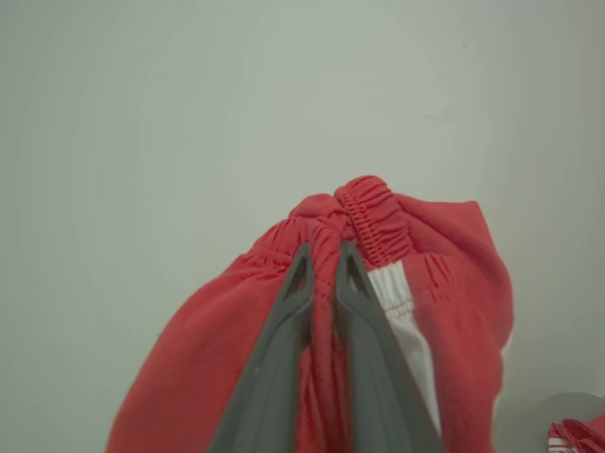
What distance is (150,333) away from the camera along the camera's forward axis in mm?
374

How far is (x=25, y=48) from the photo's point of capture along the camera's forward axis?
0.344m

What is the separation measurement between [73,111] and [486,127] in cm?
64.5

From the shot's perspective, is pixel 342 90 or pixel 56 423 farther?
pixel 342 90

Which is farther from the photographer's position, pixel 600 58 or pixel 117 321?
pixel 600 58

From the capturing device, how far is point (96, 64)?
37.0cm

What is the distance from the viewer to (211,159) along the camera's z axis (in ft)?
1.398

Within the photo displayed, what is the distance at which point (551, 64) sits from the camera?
614 mm

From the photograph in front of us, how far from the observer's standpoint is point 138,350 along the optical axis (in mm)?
371

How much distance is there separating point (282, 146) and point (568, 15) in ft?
2.217

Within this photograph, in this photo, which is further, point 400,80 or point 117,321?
point 400,80

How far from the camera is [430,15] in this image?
0.510 meters

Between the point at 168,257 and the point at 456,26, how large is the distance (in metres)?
0.582

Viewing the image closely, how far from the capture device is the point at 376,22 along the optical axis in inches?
18.91

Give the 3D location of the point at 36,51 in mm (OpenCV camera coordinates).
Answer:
(-284, -187, 348)

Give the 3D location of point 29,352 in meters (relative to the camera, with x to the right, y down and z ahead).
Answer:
(-0.287, 0.132, 0.328)

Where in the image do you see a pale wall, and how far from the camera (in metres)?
(98, 125), 0.373 metres

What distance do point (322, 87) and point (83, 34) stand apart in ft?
0.954
